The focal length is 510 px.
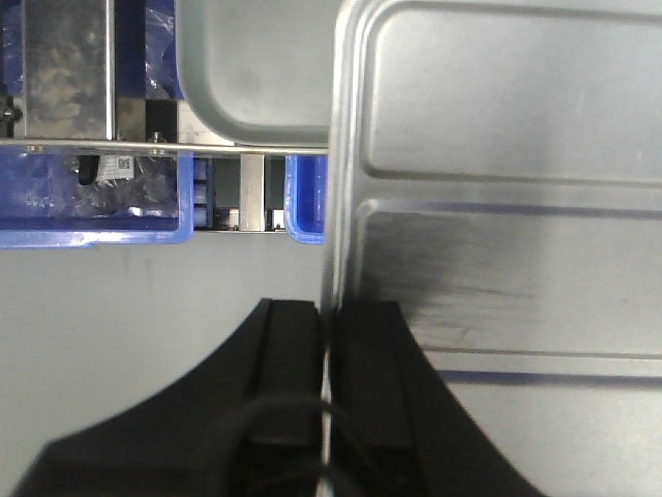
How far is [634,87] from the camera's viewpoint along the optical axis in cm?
11.8

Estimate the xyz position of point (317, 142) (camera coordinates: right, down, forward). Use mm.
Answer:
(-1, -39, 240)

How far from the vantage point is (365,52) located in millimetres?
117

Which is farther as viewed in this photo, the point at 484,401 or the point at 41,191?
the point at 41,191

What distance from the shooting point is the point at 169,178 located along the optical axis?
0.752 metres

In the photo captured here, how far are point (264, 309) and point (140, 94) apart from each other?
0.589 feet

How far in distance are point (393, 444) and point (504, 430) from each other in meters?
0.078

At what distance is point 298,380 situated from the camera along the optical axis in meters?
0.086

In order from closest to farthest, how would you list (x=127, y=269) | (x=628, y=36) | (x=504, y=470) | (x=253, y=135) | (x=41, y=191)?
(x=504, y=470) < (x=628, y=36) < (x=253, y=135) < (x=41, y=191) < (x=127, y=269)

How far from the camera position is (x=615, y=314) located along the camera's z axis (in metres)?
0.127

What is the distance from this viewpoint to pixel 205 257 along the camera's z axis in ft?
3.194

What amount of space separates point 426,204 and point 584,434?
0.244 feet

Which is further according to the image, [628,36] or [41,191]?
[41,191]

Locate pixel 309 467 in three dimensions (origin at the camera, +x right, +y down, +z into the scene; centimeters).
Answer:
(-0.1, 3.3, 7.0)

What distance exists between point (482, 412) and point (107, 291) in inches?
37.10

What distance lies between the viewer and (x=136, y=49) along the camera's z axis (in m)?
0.252

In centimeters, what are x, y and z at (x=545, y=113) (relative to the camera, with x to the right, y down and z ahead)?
(5.2, -2.6, 11.8)

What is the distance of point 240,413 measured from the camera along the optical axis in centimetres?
7.1

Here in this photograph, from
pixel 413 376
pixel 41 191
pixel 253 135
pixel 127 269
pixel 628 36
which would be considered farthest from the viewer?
pixel 127 269

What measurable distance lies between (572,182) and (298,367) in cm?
7.9

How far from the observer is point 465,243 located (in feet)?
0.403

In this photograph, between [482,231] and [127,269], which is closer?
[482,231]

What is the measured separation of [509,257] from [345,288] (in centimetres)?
4.0
